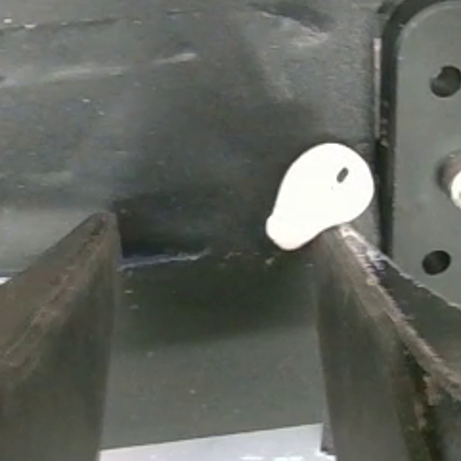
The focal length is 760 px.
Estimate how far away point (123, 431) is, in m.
0.17
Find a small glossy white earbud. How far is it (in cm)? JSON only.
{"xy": [326, 190], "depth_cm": 15.1}
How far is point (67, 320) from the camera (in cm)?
9.6
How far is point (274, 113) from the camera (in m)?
0.15
